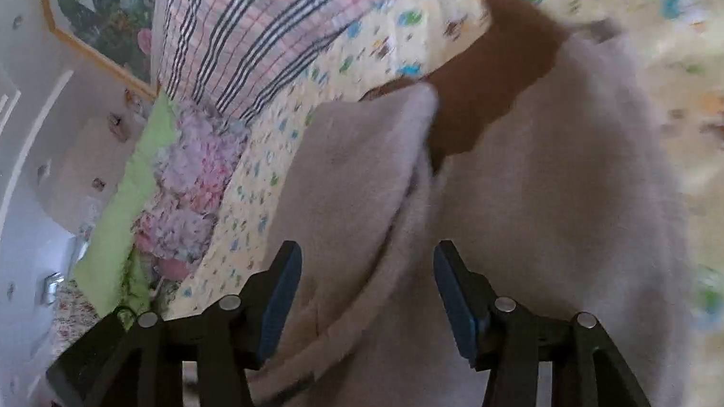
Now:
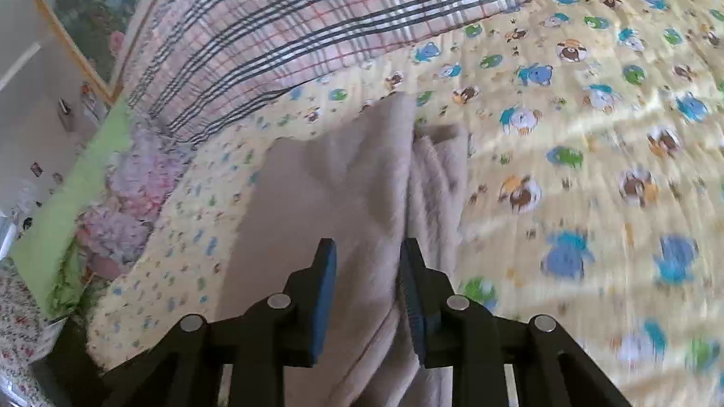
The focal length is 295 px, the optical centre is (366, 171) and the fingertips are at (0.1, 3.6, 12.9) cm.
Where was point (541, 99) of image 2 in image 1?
out of view
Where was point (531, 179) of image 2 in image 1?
out of view
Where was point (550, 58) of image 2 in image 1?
out of view
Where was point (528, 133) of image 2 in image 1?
[704, 30]
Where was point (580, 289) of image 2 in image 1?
out of view
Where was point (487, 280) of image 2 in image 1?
[713, 266]
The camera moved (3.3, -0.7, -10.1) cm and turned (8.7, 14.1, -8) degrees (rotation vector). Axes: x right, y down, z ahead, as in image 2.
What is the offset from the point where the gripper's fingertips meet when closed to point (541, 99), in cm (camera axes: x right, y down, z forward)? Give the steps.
In image 1: out of view, so can't triangulate
Depth by eye ≈ 21.0 cm
Right of the camera ≈ 14.7 cm
Down from the camera ≈ -6.1 cm
From the fingertips = (right, down, depth) − fingertips = (14.7, -6.1, 21.0) − (0.1, 3.6, 12.9) = (14.6, -9.7, 8.1) cm
Between the fingers? no
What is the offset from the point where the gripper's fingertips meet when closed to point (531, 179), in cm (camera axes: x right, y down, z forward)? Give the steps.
In image 1: out of view, so can't triangulate
Depth by eye ≈ 18.6 cm
Right of the camera ≈ 11.8 cm
Down from the camera ≈ 0.5 cm
From the fingertips = (right, down, depth) − fingertips = (11.8, 0.5, 18.6) − (0.1, 3.6, 12.9) = (11.7, -3.1, 5.7) cm
Between the fingers? no
